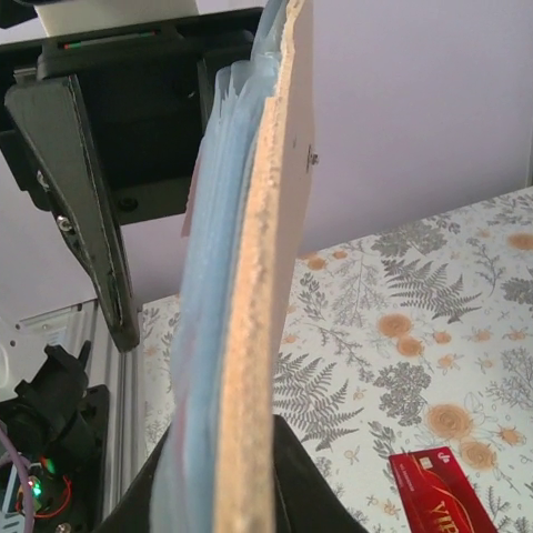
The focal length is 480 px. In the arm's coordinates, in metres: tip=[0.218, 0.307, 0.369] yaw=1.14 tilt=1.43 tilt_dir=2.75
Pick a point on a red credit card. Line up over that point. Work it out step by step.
Red credit card: at (443, 508)
Spot straight below the gripper: below the image
Error right in the image: about 0.104 m
Error up in the image: about 0.170 m
Image right, in the arm's axes = (cos(yaw), sin(yaw)) = (cos(1.14), sin(1.14)) = (0.418, 0.909)
Image up, in the arm's axes = (-sin(yaw), cos(yaw)) = (-0.909, 0.418)
Move = error right * image right + error up * image up = 0.104 * (0.418, 0.909) + 0.170 * (-0.909, 0.418) = (-0.111, 0.166) m
New position = tip + move = (0.218, 0.307) + (-0.111, 0.166) = (0.107, 0.473) m
Distance to move = sqrt((-0.111)^2 + 0.166^2) = 0.200 m
Lined up already (within 0.02 m)? 0.200 >= 0.02, so no
